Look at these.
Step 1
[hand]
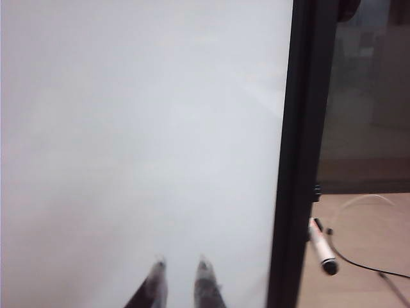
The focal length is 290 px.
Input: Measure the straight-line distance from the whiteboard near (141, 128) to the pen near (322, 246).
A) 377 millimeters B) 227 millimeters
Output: B
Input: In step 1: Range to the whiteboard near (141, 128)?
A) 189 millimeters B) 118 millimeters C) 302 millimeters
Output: C
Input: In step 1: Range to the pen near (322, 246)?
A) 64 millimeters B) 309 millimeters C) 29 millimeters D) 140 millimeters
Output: B
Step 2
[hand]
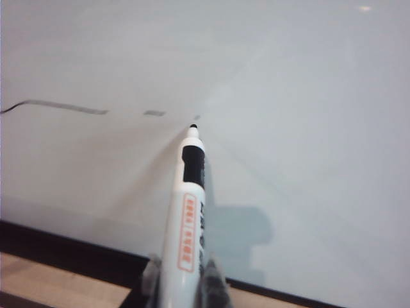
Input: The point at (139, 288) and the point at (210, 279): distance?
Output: 20 millimeters
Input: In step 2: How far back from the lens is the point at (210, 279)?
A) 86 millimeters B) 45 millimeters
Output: A
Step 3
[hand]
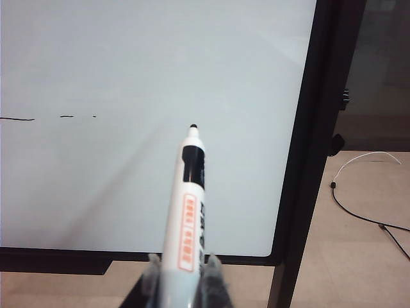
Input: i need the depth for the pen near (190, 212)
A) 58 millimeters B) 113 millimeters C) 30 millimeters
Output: B
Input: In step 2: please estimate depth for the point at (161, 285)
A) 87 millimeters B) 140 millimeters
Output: A
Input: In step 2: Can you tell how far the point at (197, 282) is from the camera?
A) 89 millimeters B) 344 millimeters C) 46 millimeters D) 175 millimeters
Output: A
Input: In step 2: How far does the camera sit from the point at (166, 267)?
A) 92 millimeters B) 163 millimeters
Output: A
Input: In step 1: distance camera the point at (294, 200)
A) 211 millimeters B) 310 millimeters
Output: B
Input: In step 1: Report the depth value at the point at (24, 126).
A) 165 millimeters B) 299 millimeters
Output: B
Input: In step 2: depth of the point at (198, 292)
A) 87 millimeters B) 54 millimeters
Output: A
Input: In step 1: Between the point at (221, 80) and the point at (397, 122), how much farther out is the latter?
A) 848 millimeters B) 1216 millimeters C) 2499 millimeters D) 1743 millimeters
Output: D
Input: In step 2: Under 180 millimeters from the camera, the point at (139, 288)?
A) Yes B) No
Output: A
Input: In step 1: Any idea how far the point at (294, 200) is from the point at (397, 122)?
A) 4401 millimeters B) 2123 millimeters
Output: B
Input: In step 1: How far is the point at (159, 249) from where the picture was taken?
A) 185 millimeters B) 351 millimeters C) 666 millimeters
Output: B
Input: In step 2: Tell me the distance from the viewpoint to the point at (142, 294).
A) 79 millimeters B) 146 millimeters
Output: A
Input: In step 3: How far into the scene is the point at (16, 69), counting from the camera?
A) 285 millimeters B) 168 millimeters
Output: A
